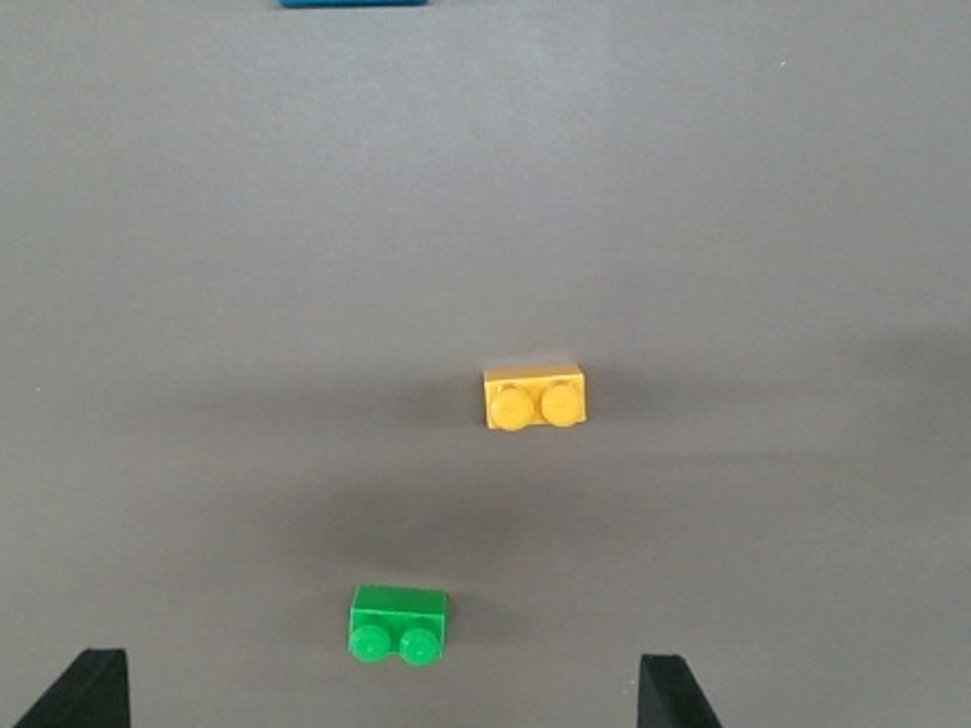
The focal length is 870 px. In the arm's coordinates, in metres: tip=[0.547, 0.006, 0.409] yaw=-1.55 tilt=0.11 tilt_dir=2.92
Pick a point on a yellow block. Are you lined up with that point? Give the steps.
Yellow block: pixel (521, 398)
Spot straight below the gripper: (443, 318)
Offset right in the image: about 0.048 m
Offset up in the image: about -0.043 m
Image right, in the arm's axes = (cos(yaw), sin(yaw)) = (cos(-1.55), sin(-1.55)) = (0.021, -1.000)
Image up, in the arm's axes = (-sin(yaw), cos(yaw)) = (1.000, 0.021)
Move = offset right * image right + offset up * image up = 0.048 * (0.021, -1.000) + (-0.043) * (1.000, 0.021) = (-0.042, -0.049) m
Goal = tip + move = (0.547, 0.006) + (-0.042, -0.049) = (0.505, -0.043) m
Distance to move = sqrt((-0.042)^2 + (-0.049)^2) = 0.065 m
Lined up (within 0.02 m)? 0.065 >= 0.02, so no
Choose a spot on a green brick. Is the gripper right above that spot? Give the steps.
Green brick: pixel (393, 617)
Spot straight below the gripper: (443, 318)
Offset right in the image: about -0.036 m
Offset up in the image: about -0.193 m
Image right, in the arm's axes = (cos(yaw), sin(yaw)) = (cos(-1.55), sin(-1.55)) = (0.021, -1.000)
Image up, in the arm's axes = (-sin(yaw), cos(yaw)) = (1.000, 0.021)
Move = offset right * image right + offset up * image up = -0.036 * (0.021, -1.000) + (-0.193) * (1.000, 0.021) = (-0.194, 0.032) m
Goal = tip + move = (0.547, 0.006) + (-0.194, 0.032) = (0.353, 0.038) m
Distance to move = sqrt((-0.194)^2 + 0.032^2) = 0.197 m
Lined up (within 0.02 m)? 0.197 >= 0.02, so no
